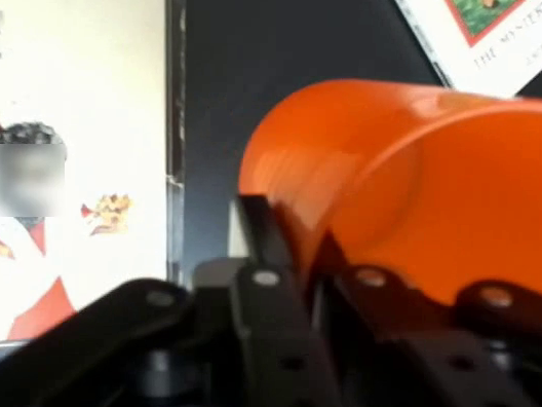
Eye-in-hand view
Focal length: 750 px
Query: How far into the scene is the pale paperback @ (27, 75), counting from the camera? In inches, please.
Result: 9.5
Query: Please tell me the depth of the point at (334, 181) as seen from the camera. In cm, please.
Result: 14.8
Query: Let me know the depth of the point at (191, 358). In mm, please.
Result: 122
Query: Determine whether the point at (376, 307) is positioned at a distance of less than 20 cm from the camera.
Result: Yes.
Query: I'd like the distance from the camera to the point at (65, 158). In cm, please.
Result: 25.2
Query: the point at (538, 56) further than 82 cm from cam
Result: No.
